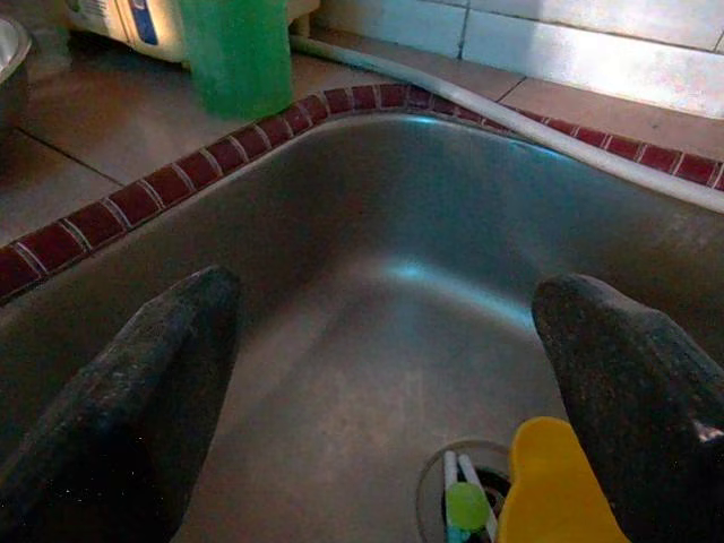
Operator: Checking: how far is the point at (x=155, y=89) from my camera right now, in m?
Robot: 0.302 m
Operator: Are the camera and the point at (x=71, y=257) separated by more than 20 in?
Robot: no
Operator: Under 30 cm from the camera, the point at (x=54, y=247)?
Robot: yes
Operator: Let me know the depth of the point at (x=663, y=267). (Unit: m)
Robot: 0.266 m
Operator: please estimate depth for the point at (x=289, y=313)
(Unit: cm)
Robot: 33.8 cm
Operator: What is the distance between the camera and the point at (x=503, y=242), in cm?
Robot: 32.1 cm
